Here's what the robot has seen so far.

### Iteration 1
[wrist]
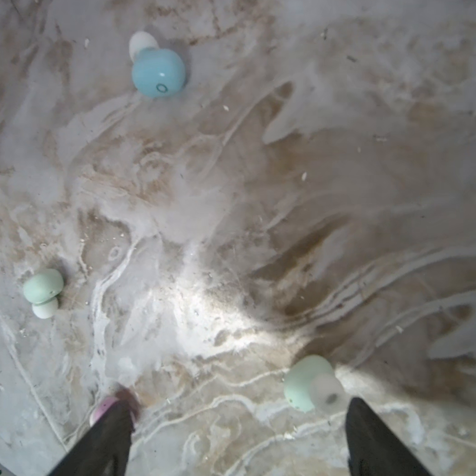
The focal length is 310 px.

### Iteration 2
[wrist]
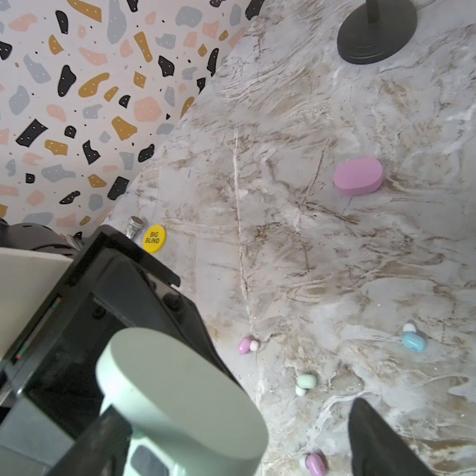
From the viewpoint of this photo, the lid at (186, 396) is 9.0 cm away.
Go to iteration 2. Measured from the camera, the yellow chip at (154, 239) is 55.1 cm away.
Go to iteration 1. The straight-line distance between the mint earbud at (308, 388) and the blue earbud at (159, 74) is 12.4 cm.
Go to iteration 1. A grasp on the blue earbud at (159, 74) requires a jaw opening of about 2.0 cm.
